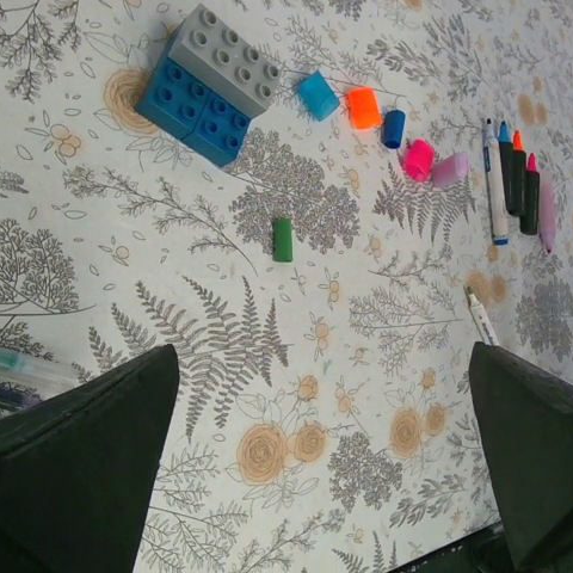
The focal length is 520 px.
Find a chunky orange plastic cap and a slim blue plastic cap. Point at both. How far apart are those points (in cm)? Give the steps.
Chunky orange plastic cap: at (365, 116), depth ~ 42.6 cm
Slim blue plastic cap: at (320, 100), depth ~ 39.0 cm
Gap across the image ~ 3.7 cm
Depth gap = 42.6 - 39.0 = 3.6 cm
Total distance = sqrt(gap across the image**2 + depth gap**2) = sqrt(3.7**2 + 3.6**2) = 5.2 cm
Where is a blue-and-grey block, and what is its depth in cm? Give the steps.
Pixel: (208, 48)
Opposite edges: (208, 86), (243, 41)
Size in the image = sqrt((243 - 208)**2 + (86 - 41)**2) = 57 px
Physical size ~ 3.5 cm
Distance from the camera = focal length * physical size / size in the image = 520 * 3.5 / 57 = 31.9 cm
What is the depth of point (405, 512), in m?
0.435
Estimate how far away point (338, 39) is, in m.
0.425
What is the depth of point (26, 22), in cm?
27.1
